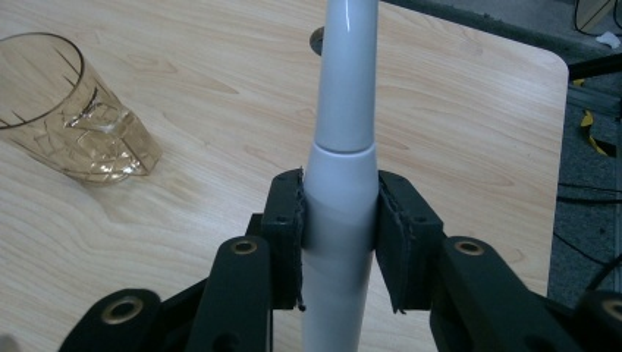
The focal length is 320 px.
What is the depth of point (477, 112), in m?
0.32
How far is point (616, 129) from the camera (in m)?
1.05
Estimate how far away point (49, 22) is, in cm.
35.6
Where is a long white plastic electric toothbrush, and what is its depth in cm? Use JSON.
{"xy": [342, 169], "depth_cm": 8.2}
